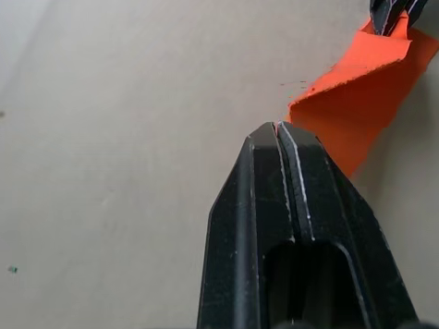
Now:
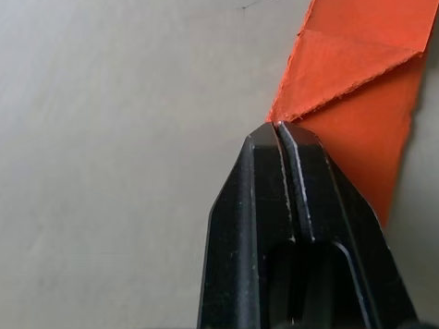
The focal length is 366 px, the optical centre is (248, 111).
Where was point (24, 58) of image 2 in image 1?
[126, 70]
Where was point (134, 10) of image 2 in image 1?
[211, 62]
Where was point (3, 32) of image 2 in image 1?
[113, 48]
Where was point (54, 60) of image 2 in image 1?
[148, 78]
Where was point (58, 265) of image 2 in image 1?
[125, 213]
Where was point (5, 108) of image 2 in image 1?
[105, 100]
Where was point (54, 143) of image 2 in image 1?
[137, 133]
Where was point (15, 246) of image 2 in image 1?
[96, 193]
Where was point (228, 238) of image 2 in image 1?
on the gripper
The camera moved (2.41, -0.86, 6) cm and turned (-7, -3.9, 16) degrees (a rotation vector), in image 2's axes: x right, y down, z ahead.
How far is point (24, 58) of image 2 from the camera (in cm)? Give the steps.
Same point in image 1: (126, 70)
Lens distortion: small
Without the rotation = (126, 70) rotated by (7, 3.9, -16) degrees = (139, 58)
Parallax in x = 139 - 24 = 115 px
Pixels from centre = 139 - 248 = -109 px
Depth = (focal length * move right - pixels from centre * move ahead) / parallax = (366 * 2.41 - (-109) * 6) / 115 = (882.06 - (-654)) / 115 = 1536.06 / 115 = 13.4 cm
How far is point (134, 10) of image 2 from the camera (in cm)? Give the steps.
Same point in image 1: (211, 62)
Lens distortion: small
Without the rotation = (211, 62) rotated by (7, 3.9, -16) degrees = (217, 25)
Parallax in x = 217 - 134 = 83 px
Pixels from centre = 217 - 248 = -31 px
Depth = (focal length * move right - pixels from centre * move ahead) / parallax = (366 * 2.41 - (-31) * 6) / 83 = (882.06 - (-186)) / 83 = 1068.06 / 83 = 12.9 cm
